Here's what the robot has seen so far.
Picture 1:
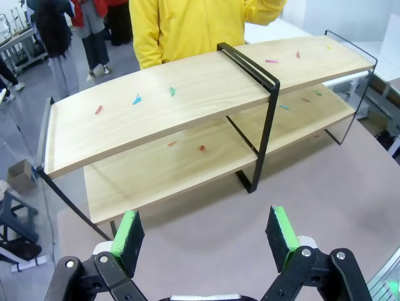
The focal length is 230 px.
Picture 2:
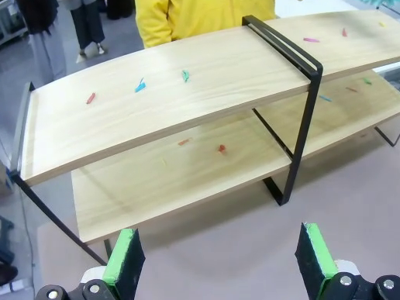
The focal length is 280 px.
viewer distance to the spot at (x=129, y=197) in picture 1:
47.0 centimetres.
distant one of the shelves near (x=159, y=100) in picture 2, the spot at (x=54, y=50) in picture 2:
The spot at (x=54, y=50) in picture 2.
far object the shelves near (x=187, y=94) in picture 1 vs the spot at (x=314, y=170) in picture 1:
The spot at (x=314, y=170) in picture 1.
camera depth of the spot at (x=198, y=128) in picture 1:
58.9 centimetres.
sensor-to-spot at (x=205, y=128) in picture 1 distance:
58.5 centimetres.
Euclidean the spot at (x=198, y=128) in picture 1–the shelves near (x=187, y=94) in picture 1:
20.7 centimetres.
